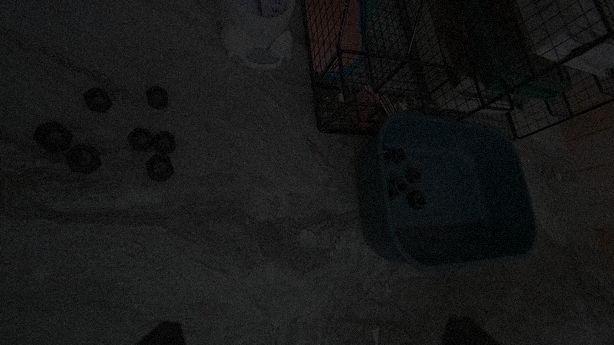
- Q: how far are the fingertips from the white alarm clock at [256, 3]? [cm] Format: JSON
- {"value_cm": 32.9}
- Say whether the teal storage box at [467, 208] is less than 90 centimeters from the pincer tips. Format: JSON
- {"value": true}
